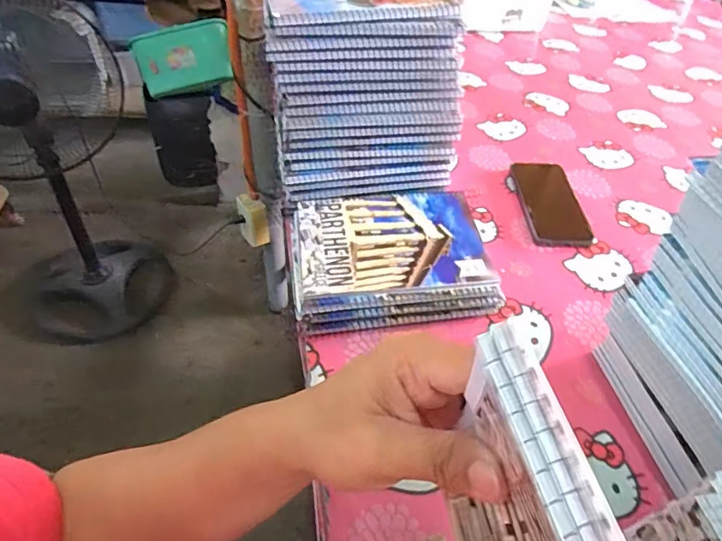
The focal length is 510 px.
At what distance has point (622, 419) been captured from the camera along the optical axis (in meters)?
0.460

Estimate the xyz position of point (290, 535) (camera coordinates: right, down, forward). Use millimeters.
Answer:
(-69, 264, 522)

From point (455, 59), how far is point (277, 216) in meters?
0.798

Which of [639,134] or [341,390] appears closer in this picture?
[341,390]

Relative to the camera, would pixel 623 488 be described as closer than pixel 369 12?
Yes

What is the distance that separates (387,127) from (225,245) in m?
1.279

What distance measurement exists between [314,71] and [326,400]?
0.411 metres

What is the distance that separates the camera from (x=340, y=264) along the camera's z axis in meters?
0.524

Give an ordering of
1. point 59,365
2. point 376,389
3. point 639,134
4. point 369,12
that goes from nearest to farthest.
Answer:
point 376,389 → point 369,12 → point 639,134 → point 59,365

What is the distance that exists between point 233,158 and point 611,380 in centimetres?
153.6

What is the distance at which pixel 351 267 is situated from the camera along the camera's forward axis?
20.53 inches

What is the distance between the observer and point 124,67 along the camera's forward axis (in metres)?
2.125

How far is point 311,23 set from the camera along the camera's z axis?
50.2 cm

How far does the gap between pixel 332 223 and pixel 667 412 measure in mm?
367

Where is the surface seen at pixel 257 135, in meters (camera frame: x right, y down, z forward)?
(-0.243, -0.318, 1.195)

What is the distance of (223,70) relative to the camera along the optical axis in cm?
165.7

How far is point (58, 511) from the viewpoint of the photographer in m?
0.289

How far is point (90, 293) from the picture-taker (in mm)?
1574

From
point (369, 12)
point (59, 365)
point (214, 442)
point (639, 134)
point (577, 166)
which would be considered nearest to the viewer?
point (214, 442)

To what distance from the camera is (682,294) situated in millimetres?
368

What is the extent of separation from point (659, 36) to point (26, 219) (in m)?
1.989

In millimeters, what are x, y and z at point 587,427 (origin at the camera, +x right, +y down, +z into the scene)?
(202, 140, 450)

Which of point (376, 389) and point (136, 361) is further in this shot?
point (136, 361)
